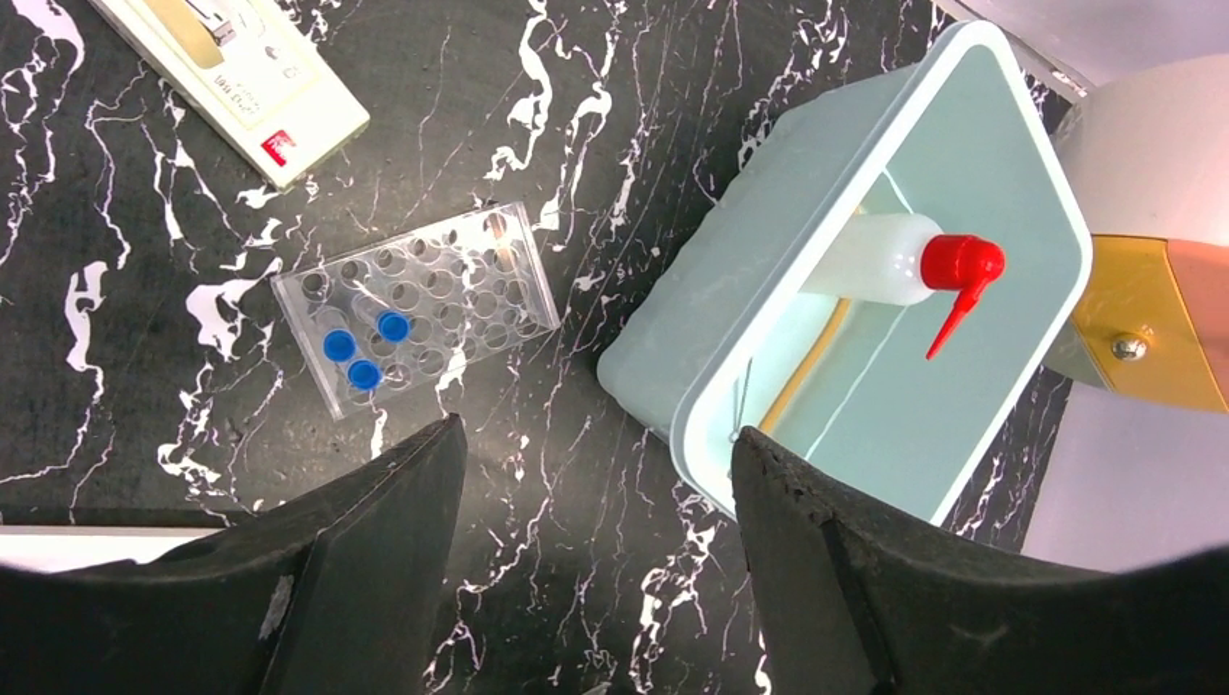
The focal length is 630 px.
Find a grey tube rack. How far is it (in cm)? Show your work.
Pixel: (421, 304)
Endpoints: (302, 349), (543, 269)
Span in pixels = √((543 − 302)² + (349 − 269)²) = 254 px
True span ≈ 13.0 cm
Distance from the camera = focal length × true span / span in pixels = 630 × 13.0 / 254 = 32.2 cm
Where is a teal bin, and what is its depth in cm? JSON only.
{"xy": [725, 275], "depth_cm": 35.2}
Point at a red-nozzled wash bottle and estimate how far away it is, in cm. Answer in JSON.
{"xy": [883, 261], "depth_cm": 39.1}
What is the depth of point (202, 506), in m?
0.325
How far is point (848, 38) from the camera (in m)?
0.468
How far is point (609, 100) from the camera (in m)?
0.388
